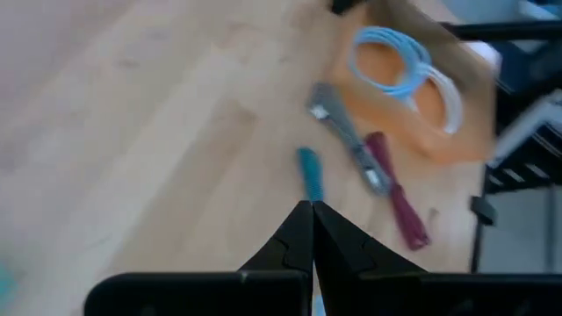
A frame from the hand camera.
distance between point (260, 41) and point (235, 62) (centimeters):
5
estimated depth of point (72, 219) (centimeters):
25
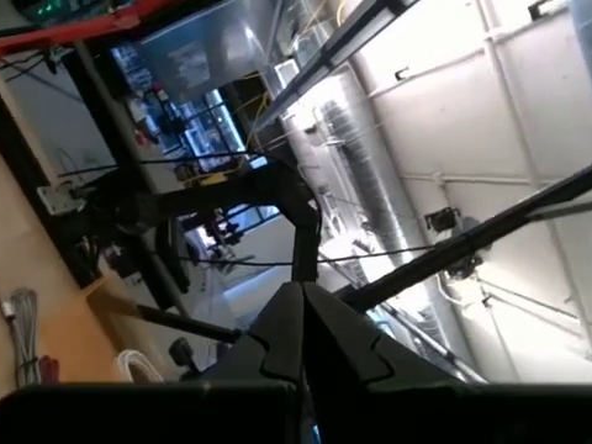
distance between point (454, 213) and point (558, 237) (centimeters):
90
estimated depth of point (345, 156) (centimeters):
460
